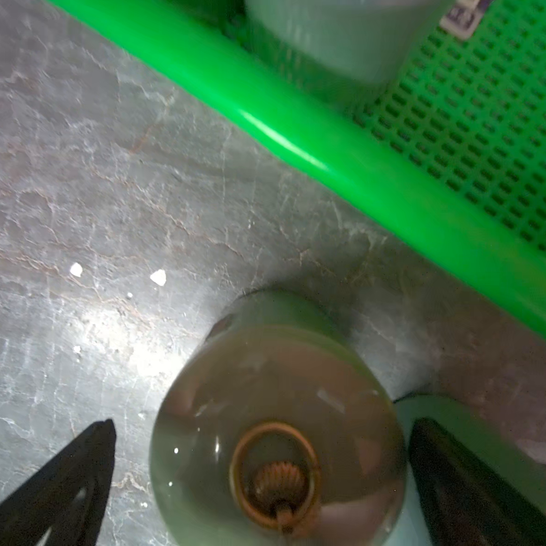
[request] How far must the end effector travel sideways and vertically to aim directly at the basket at (526, 159)?
A) right: 14.0 centimetres and up: 6.1 centimetres
B) right: 14.0 centimetres and down: 6.1 centimetres
C) left: 14.0 centimetres and up: 6.1 centimetres
D) left: 14.0 centimetres and down: 6.1 centimetres
[reply] A) right: 14.0 centimetres and up: 6.1 centimetres
[request] What's the camera's distance to the basket at (526, 159)?
A) 9.3 centimetres
B) 16.3 centimetres
[reply] B) 16.3 centimetres
